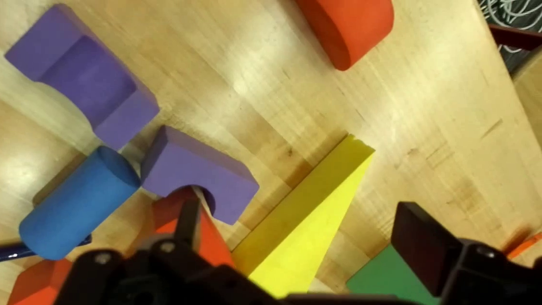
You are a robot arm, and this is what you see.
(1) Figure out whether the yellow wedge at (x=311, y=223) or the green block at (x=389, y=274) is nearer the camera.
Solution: yellow wedge
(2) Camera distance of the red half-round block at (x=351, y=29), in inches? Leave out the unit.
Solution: 8.6
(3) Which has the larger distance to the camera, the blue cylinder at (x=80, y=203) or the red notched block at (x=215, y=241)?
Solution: red notched block
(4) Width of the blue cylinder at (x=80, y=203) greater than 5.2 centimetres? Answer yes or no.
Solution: no
